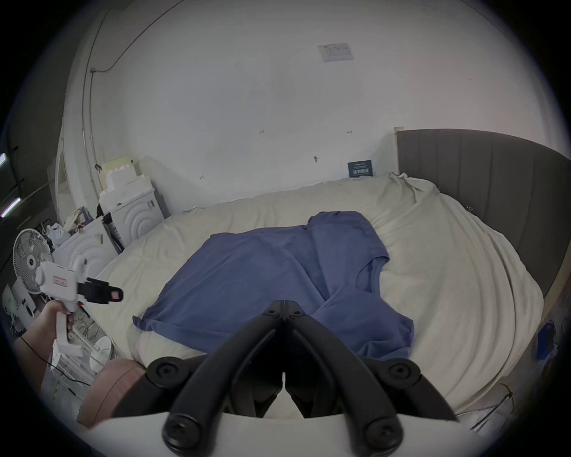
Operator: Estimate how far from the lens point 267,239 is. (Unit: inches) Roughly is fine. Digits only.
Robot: 21
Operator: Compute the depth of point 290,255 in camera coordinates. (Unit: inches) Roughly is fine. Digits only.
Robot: 17
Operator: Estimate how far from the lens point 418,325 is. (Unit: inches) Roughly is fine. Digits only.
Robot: 8
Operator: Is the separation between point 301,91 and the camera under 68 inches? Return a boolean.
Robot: True
